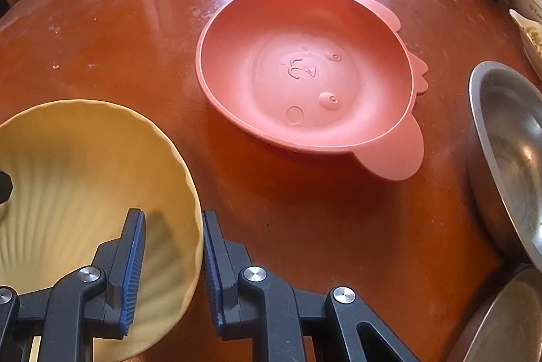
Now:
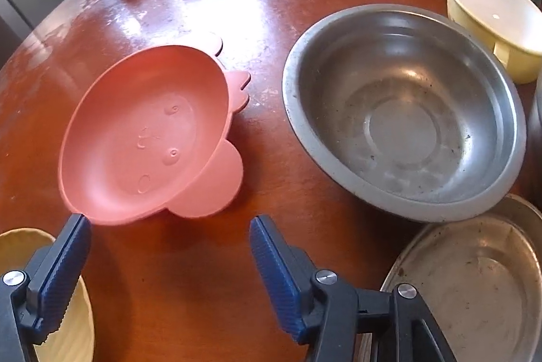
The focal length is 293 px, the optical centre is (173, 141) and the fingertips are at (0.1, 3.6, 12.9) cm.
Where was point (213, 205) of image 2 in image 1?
[399, 173]
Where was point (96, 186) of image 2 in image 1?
[240, 88]
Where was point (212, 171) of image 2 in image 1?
[395, 139]
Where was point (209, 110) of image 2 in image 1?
[379, 78]
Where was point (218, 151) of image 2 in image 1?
[402, 123]
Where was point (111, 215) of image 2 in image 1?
[261, 128]
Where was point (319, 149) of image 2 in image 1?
[496, 167]
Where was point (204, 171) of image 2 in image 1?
[392, 134]
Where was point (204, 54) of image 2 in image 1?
[384, 25]
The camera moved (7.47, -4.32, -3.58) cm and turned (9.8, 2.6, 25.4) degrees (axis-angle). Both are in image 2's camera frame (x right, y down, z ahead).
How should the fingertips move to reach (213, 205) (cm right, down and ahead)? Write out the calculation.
Same point in image 1: (399, 173)
Lens distortion: too large to triangulate
Depth by eye ~ 14.0 cm
Right of the camera = (x - centre x) * depth / focal length = (213 - 173) * 14.0 / 293 = 1.9 cm
Down from the camera = (y - centre y) * depth / focal length = (205 - 141) * 14.0 / 293 = 3.1 cm
Offset = (right, down, depth) - fingertips = (1.9, 3.1, 14.0) - (0.1, 3.6, 12.9) = (1.8, -0.5, 1.1) cm
Between the fingers? maybe
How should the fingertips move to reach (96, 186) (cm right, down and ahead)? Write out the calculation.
Same point in image 1: (240, 88)
Lens distortion: small
Without the rotation = (240, 88) rotated by (-9.8, -2.6, -25.4) degrees = (208, 117)
Disparity in x = 208 - 96 = 112 px
Pixels from centre = 208 - 173 = 35 px
Depth = (focal length * move right - pixels from centre * move ahead) / disparity = (293 * 7.47 - 35 * (-3.58)) / 112 = (2188.71 - (-125.3)) / 112 = 2314.01 / 112 = 20.7 cm
Right of the camera ~ -5.6 cm
Down from the camera ~ 3.2 cm
Offset = (right, down, depth) - fingertips = (-5.6, 3.2, 20.7) - (0.1, 3.6, 12.9) = (-5.7, -0.4, 7.8) cm
Between the fingers? no
